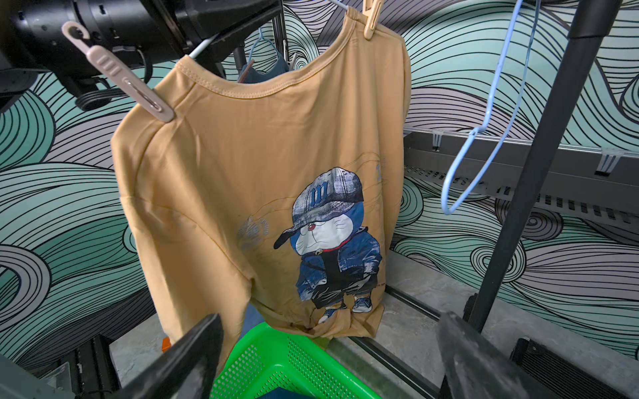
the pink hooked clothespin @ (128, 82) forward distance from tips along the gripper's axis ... 5.2 inches
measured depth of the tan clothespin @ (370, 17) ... 10.8 inches
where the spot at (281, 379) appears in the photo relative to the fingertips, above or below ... below
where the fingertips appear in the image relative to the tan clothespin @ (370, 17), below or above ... below
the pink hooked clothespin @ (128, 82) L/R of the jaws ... left
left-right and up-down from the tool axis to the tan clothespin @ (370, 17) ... right 2.0 inches; up 5.9 inches
